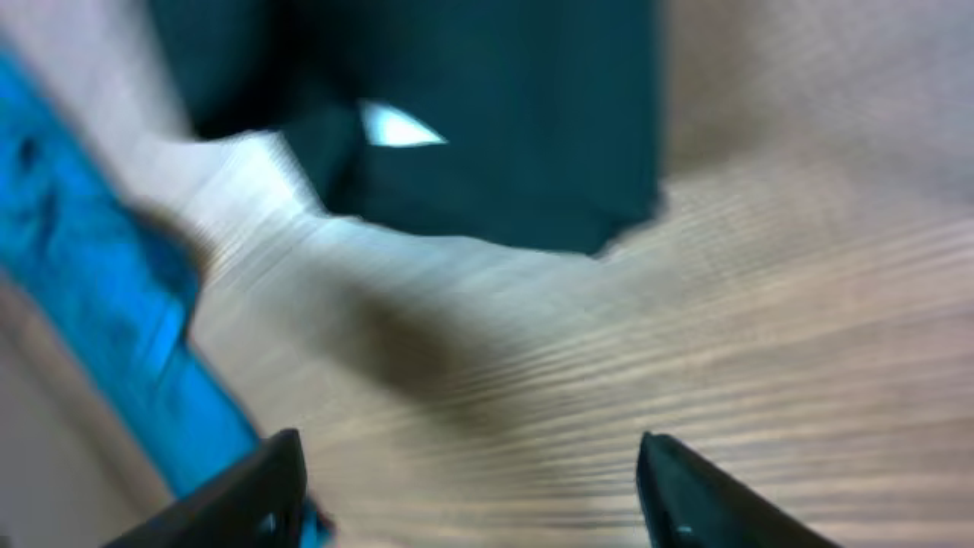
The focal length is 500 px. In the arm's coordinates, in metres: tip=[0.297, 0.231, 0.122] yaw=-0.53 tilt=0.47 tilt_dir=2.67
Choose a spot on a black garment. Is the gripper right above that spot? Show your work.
Black garment: pixel (525, 75)
Spot straight below the gripper: (629, 232)
Gap right in the image ≈ -0.047 m
Gap up in the image ≈ 0.057 m
Image right, in the arm's axes = (cos(yaw), sin(yaw)) = (cos(-0.53), sin(-0.53)) = (0.863, -0.506)
Image up, in the arm's axes = (-sin(yaw), cos(yaw)) = (0.506, 0.863)
Move = gap right × image right + gap up × image up = -0.047 × (0.863, -0.506) + 0.057 × (0.506, 0.863) = (-0.012, 0.073) m
New position = tip + move = (0.297, 0.231) + (-0.012, 0.073) = (0.285, 0.304) m
Length of the move = √((-0.012)² + 0.073²) = 0.074 m
Lined up (within 0.02 m)? 0.074 ≥ 0.02, so no
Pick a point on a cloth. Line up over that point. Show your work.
Cloth: pixel (102, 271)
Spot straight below the gripper: (629, 232)
Gap right in the image ≈ -0.419 m
Gap up in the image ≈ -0.108 m
Image right, in the arm's axes = (cos(yaw), sin(yaw)) = (cos(-0.53), sin(-0.53)) = (0.863, -0.506)
Image up, in the arm's axes = (-sin(yaw), cos(yaw)) = (0.506, 0.863)
Move = gap right × image right + gap up × image up = -0.419 × (0.863, -0.506) + (-0.108) × (0.506, 0.863) = (-0.416, 0.119) m
New position = tip + move = (0.297, 0.231) + (-0.416, 0.119) = (-0.119, 0.350) m
Length of the move = √((-0.416)² + 0.119²) = 0.433 m
Already lined up (within 0.02 m)? 0.433 ≥ 0.02, so no
